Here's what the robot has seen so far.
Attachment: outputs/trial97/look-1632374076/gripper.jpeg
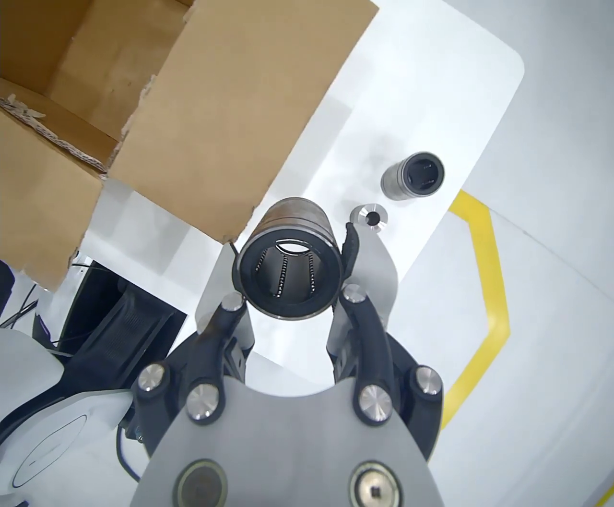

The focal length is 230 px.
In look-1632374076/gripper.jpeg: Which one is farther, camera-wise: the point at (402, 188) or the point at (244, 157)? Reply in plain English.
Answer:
The point at (402, 188) is the farther one.
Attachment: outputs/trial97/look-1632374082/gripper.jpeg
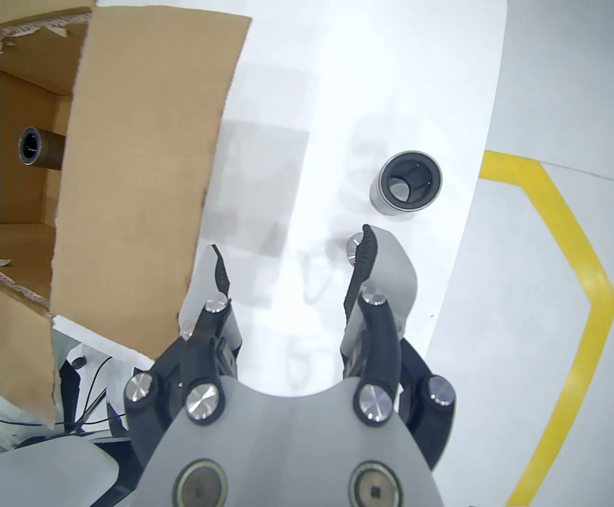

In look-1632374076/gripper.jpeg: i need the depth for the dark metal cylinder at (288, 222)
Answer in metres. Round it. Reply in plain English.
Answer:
0.10 m from the camera.
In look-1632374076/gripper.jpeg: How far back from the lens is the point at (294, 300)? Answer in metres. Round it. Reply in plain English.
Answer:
It's about 0.11 m away.
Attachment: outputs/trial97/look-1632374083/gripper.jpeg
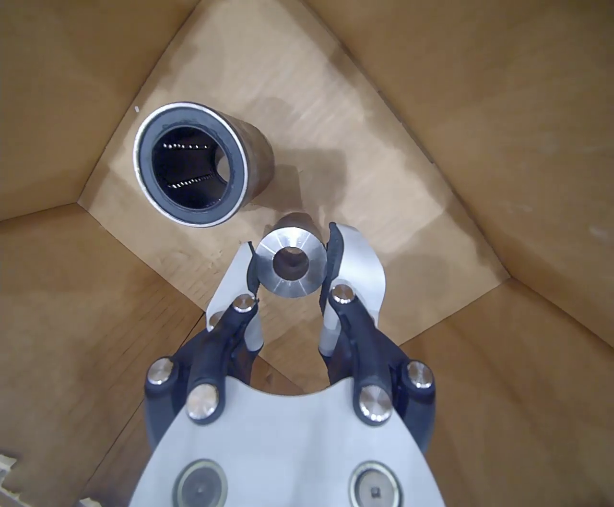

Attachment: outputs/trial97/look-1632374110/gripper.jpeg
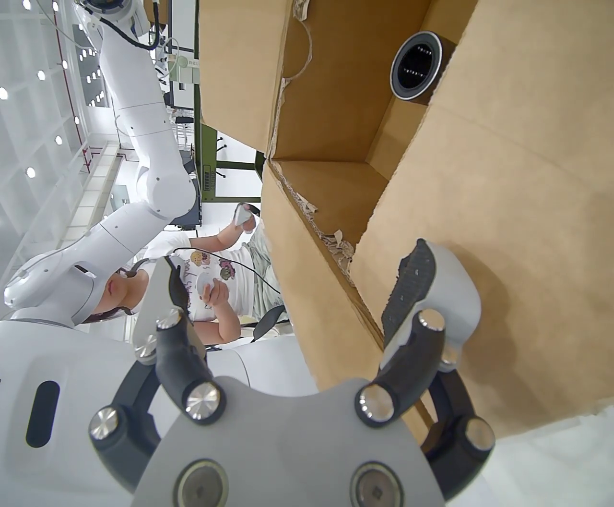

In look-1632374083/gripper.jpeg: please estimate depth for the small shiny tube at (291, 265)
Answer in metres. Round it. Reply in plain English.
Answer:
Approximately 0.11 m.
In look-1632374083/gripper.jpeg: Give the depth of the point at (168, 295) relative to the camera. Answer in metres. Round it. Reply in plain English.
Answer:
It's 0.19 m away.
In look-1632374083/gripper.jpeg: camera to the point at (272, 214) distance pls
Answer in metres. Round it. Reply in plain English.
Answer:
Estimated at 0.17 m.
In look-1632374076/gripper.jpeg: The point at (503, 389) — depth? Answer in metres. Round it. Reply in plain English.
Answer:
It's 0.98 m away.
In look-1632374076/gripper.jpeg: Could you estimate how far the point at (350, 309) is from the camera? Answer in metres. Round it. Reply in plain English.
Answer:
That's 0.08 m.
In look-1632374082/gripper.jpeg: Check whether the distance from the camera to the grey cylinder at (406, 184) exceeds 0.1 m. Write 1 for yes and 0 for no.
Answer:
1
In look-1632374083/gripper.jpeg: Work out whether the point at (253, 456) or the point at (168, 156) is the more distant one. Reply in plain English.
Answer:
The point at (168, 156).
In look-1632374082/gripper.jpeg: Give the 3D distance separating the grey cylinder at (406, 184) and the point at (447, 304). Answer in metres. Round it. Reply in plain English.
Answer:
Best guess: 0.74 m.
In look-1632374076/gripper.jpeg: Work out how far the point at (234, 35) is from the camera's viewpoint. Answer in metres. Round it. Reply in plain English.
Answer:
Around 0.16 m.
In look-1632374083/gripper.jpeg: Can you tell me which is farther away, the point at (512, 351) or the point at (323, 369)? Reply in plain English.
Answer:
Probably the point at (323, 369).
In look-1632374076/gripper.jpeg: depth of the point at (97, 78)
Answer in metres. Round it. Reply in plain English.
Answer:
It's about 0.31 m away.
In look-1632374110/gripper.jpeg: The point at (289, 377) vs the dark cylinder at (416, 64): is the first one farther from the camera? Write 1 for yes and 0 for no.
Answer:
1
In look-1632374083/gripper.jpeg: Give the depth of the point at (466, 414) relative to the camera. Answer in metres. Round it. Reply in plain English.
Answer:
Roughly 0.13 m from the viewpoint.
